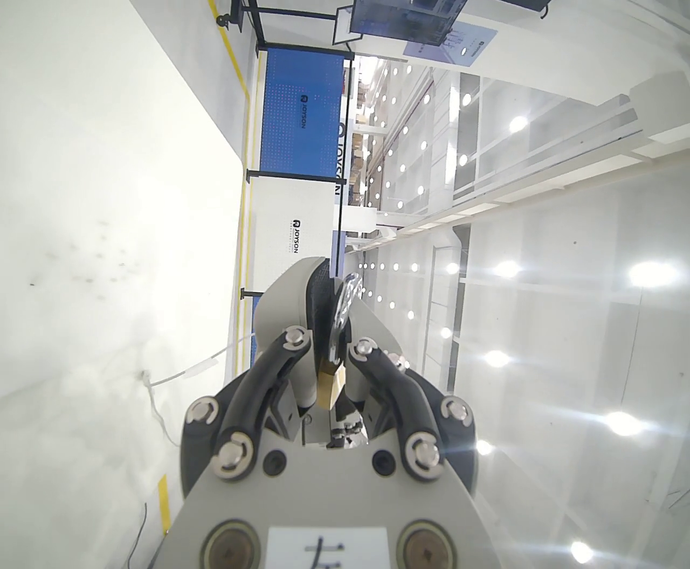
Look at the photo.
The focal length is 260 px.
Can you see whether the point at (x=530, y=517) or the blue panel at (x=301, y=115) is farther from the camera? The point at (x=530, y=517).
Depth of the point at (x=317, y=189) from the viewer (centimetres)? 290.2 centimetres.
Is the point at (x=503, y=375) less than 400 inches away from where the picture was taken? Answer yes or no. Yes.
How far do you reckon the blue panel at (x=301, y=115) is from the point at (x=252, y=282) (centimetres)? 193.0 centimetres.
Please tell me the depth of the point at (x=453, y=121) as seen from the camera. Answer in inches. 253.0 inches.
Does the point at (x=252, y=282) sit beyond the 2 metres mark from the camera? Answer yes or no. Yes.
